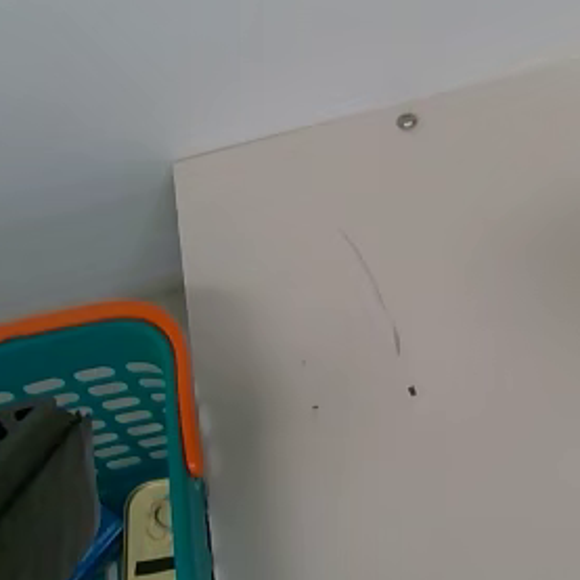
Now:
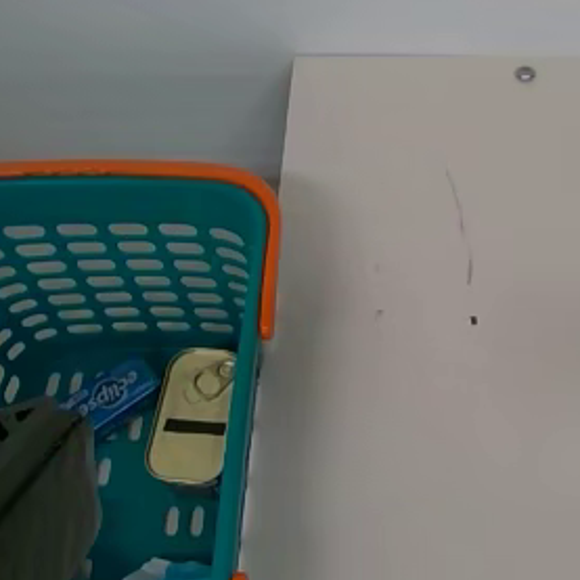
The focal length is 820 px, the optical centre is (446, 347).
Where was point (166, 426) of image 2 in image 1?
[137, 570]
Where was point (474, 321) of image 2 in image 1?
[413, 392]
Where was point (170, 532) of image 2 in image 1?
out of view
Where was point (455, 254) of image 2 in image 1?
[378, 326]
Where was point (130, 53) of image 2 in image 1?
[8, 204]
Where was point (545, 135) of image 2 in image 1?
[441, 178]
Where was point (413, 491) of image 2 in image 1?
out of view
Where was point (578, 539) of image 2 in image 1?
out of view
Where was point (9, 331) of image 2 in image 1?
out of view
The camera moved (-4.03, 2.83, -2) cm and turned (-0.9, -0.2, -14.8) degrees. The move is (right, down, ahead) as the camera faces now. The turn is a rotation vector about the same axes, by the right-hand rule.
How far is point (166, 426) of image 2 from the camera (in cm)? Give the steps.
In image 1: (137, 570)
Lens distortion: small
Corrected for the turn = (137, 570) rotated by (0.9, 0.2, 14.8) degrees = (96, 471)
Shift in x = 96 - 166 = -70 px
Pixels from centre = 96 - 446 = -350 px
Depth = (focal length * move right - pixels from centre * move ahead) / shift = (820 * (-4.03) - (-350) * (-2)) / (-70) = (-3304.6 - 700) / (-70) = -4004.6 / (-70) = 57.2 cm
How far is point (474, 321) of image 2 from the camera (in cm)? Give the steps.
In image 1: (413, 392)
Lens distortion: small
Corrected for the turn = (413, 392) rotated by (0.9, 0.2, 14.8) degrees = (407, 370)
Shift in x = 407 - 474 = -67 px
Pixels from centre = 407 - 446 = -39 px
Depth = (focal length * move right - pixels from centre * move ahead) / shift = (820 * (-4.03) - (-39) * (-2)) / (-67) = (-3304.6 - 78) / (-67) = -3382.6 / (-67) = 50.5 cm
